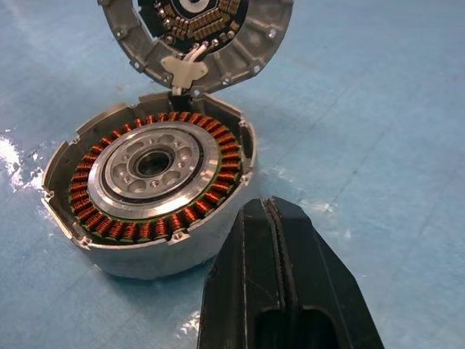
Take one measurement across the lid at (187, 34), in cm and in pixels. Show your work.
Physical span: about 9.0 cm
Edge pixels: (112, 34), (285, 34)
Span in pixels = 285 - 112 = 173 px
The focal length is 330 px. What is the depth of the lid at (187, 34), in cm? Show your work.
Distance from the camera = focal length * physical span / span in pixels = 330 * 9.0 / 173 = 17.2 cm
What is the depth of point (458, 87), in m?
0.202
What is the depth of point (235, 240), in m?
0.076
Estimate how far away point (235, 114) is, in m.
0.163
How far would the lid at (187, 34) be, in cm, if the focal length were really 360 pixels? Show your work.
Distance from the camera = focal length * physical span / span in pixels = 360 * 9.0 / 173 = 18.7 cm
